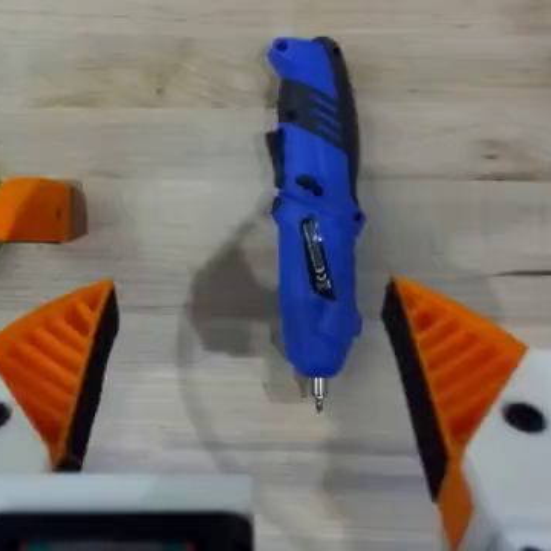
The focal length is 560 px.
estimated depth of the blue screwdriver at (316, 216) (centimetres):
32
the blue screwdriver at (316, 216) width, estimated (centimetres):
5
